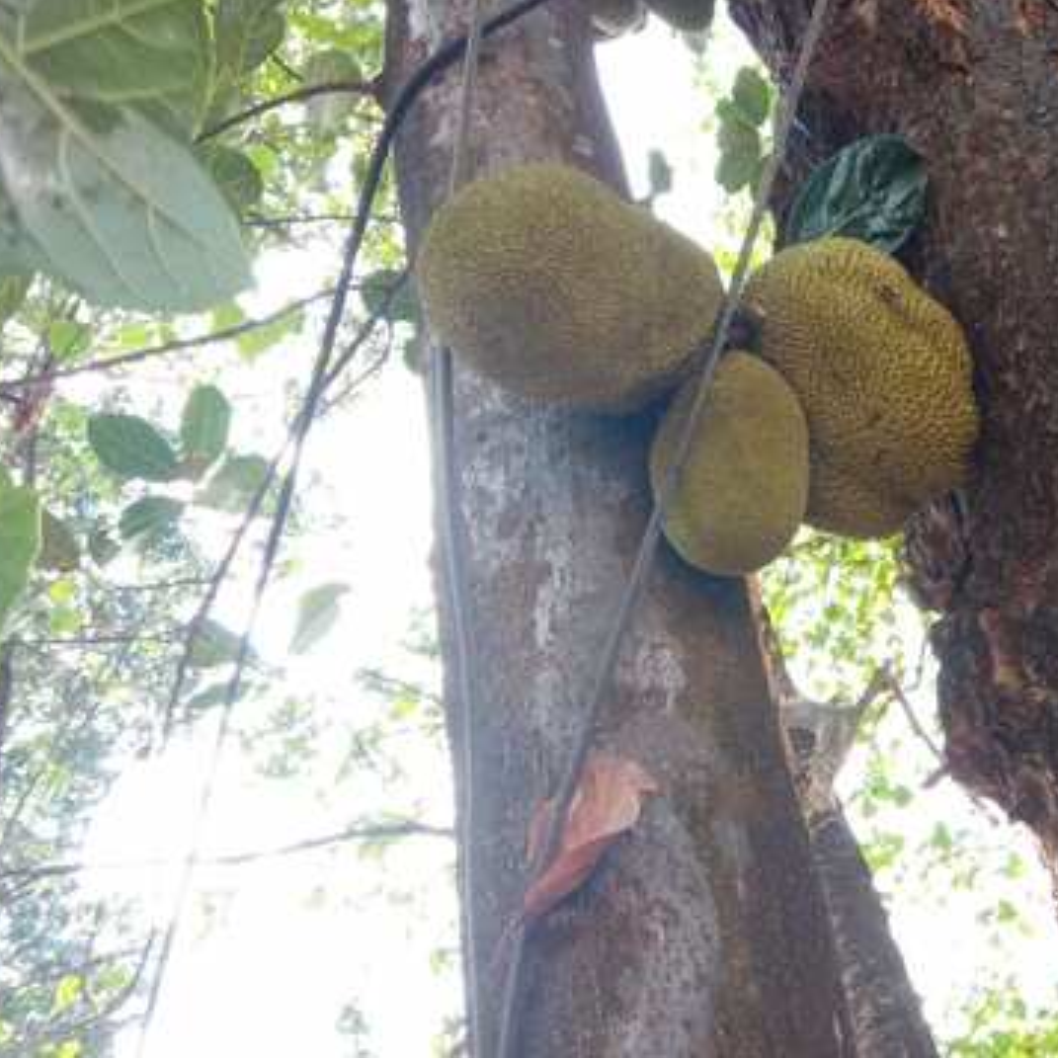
Is the fallen leaf at column 585, row 828 small enough across to fit a 0.04 m opening? Answer yes or no. Answer: No
For my lab report, what is the width of the green jackfruit at column 567, row 288 (m)? Answer: Around 0.21 m
Before the grasp: does the green leaf at column 860, row 197 fit within a 0.24 m grip aperture? Answer yes or no. Answer: Yes
How long does the fallen leaf at column 585, row 828 measure from end to end (m)? Answer: Around 0.16 m
What's the camera depth reading for the fallen leaf at column 585, row 828 (m)? Answer: Around 2.06 m
